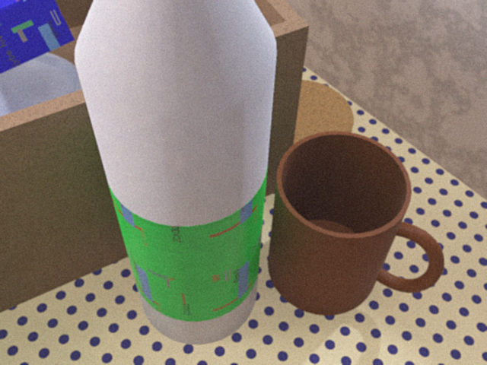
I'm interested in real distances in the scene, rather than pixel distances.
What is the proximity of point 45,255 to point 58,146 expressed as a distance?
0.340 ft

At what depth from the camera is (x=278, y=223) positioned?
1.243 feet

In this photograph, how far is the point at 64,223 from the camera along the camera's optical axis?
1.266 feet

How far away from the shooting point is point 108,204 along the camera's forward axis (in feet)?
1.294

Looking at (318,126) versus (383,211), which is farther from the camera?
(318,126)

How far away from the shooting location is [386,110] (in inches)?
29.81

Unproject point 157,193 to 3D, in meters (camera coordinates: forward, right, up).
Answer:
(0.268, -0.040, -0.005)

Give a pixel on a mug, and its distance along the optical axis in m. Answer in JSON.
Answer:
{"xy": [342, 202], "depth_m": 0.449}

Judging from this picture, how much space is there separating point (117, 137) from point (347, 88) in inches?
23.37

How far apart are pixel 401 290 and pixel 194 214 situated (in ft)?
0.644

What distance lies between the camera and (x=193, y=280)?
1.097ft

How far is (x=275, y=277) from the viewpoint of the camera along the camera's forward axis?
42.8 centimetres

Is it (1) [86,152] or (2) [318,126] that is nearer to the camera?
(1) [86,152]

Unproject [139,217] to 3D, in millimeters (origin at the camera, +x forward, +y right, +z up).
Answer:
(292, -53, -18)

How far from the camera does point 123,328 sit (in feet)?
1.372

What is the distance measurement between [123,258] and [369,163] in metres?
0.202

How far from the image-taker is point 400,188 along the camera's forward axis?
0.378 meters

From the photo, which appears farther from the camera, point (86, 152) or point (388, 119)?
point (388, 119)
